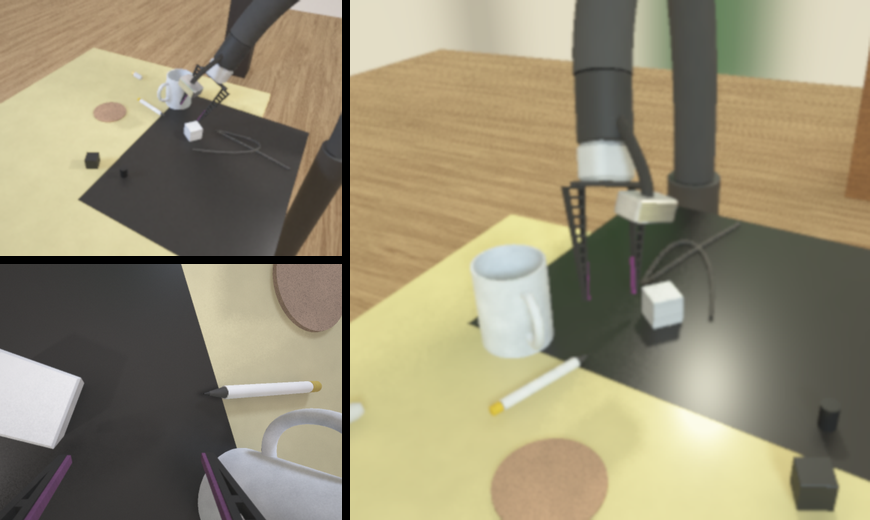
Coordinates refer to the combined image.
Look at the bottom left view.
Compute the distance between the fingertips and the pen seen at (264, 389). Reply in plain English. Right now, the pen seen at (264, 389) is 0.122 metres from the gripper tips.
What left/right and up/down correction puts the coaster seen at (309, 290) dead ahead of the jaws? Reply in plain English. In the plane perpendicular to the gripper's axis, the tool must move to align with the coaster seen at (309, 290) by 0.162 metres to the right and 0.097 metres up.
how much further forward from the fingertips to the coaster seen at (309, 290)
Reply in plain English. The forward offset of the coaster seen at (309, 290) from the gripper's fingertips along the gripper's pointing direction is 0.127 metres.
